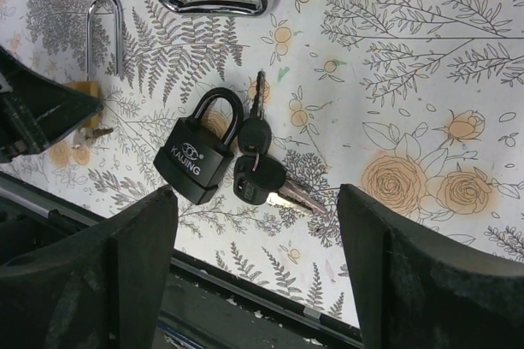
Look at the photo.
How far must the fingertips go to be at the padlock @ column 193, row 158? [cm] 14.3 centimeters
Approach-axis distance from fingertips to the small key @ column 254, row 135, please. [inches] 4.1 inches
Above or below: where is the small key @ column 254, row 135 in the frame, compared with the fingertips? above
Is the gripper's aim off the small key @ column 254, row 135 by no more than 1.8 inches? no
